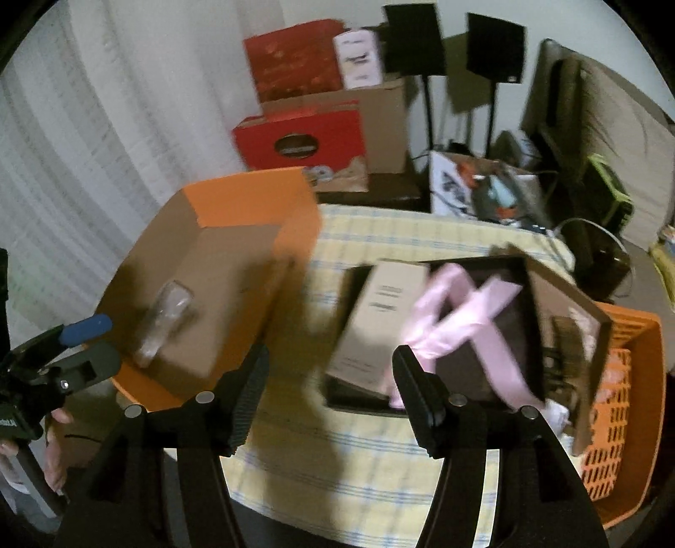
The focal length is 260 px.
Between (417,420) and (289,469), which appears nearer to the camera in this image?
(417,420)

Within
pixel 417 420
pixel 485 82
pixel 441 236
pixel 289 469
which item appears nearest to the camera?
pixel 417 420

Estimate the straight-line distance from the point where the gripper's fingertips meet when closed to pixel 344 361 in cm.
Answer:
7.6

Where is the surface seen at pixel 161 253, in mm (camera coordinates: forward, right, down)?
(348, -268, -40)

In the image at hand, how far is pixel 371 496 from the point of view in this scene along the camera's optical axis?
163mm

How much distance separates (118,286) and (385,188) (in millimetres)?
645

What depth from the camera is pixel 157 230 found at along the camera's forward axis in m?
0.336

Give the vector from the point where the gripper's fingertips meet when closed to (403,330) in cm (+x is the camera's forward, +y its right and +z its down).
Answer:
(6.6, 5.6, 0.4)

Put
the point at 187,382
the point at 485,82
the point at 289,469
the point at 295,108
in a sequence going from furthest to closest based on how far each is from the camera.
the point at 485,82, the point at 295,108, the point at 187,382, the point at 289,469

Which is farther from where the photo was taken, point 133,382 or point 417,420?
point 133,382

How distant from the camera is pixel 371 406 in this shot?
0.620 feet

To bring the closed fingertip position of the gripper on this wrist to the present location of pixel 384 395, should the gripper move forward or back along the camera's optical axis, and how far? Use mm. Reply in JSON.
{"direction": "forward", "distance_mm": 56}

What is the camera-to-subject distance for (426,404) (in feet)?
0.237

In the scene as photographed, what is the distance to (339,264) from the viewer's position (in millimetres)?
316

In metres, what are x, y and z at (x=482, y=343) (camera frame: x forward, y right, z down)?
(0.184, 0.125, 0.053)

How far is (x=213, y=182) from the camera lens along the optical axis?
1.104 ft

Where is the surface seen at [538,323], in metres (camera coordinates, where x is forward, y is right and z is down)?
(0.161, 0.171, 0.037)

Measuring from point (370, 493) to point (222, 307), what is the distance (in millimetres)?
272

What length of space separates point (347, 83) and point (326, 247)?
0.498 metres

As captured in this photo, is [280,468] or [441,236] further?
[441,236]

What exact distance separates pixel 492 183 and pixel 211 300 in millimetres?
672

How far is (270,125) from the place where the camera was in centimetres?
53.5

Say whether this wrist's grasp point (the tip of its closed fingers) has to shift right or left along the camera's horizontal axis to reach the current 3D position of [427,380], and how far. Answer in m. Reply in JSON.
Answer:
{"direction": "right", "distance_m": 0.034}

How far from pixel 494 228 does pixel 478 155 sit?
83.1 centimetres

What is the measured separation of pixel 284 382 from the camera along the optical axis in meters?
0.243

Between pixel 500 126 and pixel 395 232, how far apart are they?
89.4 cm

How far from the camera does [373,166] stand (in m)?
0.683
